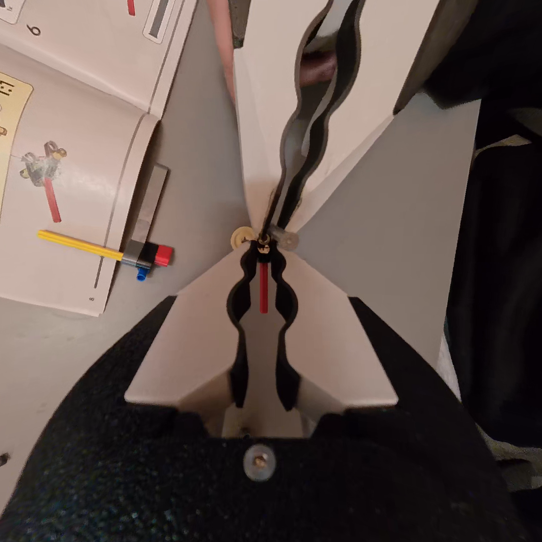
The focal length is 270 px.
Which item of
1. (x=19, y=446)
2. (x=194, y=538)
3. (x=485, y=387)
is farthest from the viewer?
(x=485, y=387)

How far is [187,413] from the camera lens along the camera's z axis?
60mm

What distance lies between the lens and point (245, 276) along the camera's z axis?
106 mm

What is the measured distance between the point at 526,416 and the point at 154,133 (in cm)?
42.5

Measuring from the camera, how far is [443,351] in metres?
0.332

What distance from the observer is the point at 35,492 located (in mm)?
47

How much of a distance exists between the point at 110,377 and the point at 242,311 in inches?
1.97

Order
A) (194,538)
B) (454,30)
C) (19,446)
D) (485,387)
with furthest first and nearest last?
(485,387), (19,446), (454,30), (194,538)

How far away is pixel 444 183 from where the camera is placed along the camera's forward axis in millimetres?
264

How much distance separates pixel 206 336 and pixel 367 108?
97mm

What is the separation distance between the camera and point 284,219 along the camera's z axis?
0.367ft

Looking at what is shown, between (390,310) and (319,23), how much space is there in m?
0.209

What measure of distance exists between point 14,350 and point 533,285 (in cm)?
40.9

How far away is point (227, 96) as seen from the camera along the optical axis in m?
0.186

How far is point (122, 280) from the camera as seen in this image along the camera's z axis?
0.540 ft

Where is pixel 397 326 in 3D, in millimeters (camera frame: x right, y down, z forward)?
(111, 50, 247)

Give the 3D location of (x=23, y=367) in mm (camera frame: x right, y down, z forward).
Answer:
(-138, 54, 147)

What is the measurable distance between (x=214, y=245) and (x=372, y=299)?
5.54 inches

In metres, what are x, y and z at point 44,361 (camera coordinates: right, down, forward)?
(-0.129, 0.051, 0.150)

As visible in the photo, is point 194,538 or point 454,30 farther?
point 454,30

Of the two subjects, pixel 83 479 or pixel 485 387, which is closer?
pixel 83 479

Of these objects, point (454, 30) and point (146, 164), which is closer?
point (454, 30)

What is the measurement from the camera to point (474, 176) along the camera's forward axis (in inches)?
12.51
